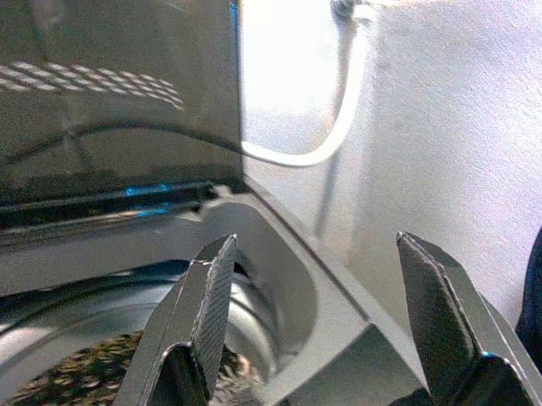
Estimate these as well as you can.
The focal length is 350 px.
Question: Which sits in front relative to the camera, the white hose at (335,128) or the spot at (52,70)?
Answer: the spot at (52,70)

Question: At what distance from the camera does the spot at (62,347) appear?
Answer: approx. 449 mm

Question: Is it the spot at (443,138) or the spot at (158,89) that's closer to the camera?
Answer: the spot at (158,89)

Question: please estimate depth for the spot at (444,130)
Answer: approx. 615 mm

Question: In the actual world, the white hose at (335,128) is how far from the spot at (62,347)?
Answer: approx. 505 mm

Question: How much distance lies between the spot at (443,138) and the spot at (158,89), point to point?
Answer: approx. 496 mm

